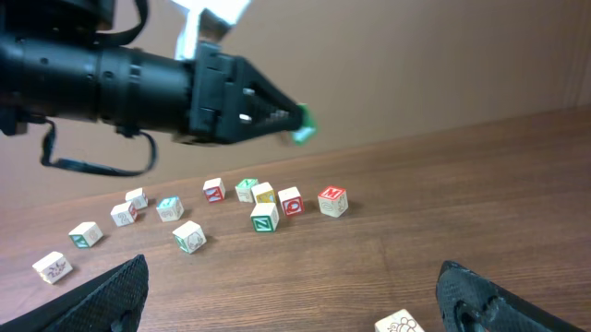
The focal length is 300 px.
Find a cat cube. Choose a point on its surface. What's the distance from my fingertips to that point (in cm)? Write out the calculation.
Where the fingertips would meet: at (291, 275), depth: about 9.5 cm
Cat cube: at (189, 236), depth: about 41.9 cm
Forward = object depth - fingertip depth = 41.9 - 9.5 = 32.4 cm
Right of the fingertips: about -14.4 cm
Down from the fingertips: about 6.5 cm
Straight-line distance = sqrt(forward^2 + right^2 + down^2) = sqrt(32.4^2 + (-14.4)^2 + 6.5^2) = 36.0 cm
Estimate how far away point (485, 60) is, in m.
0.55
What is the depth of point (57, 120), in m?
0.62
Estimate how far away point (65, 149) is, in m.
0.65
